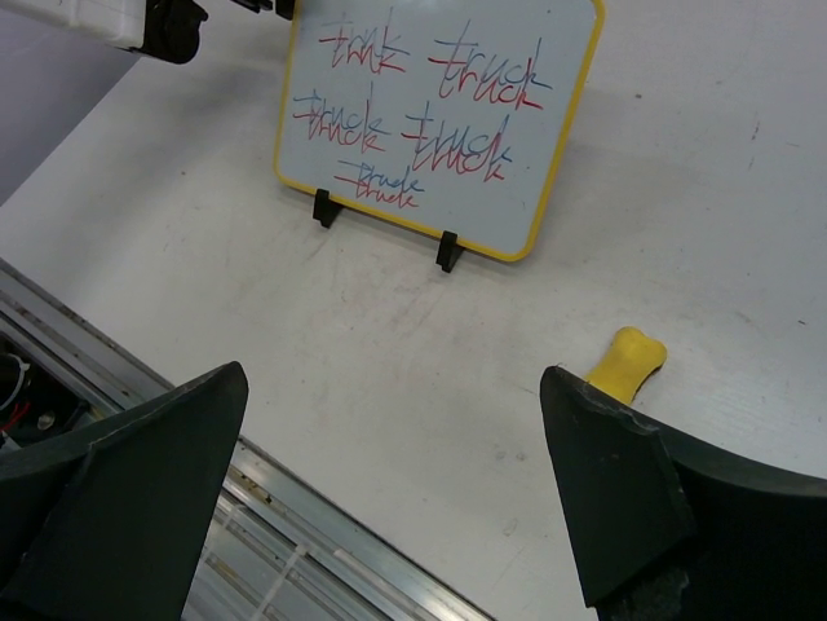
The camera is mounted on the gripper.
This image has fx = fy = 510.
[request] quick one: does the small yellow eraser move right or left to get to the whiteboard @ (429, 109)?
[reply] Left
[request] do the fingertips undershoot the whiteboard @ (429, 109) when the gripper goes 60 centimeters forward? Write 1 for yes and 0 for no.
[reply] 0
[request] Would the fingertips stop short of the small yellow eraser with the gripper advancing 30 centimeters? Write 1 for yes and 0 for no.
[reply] 0
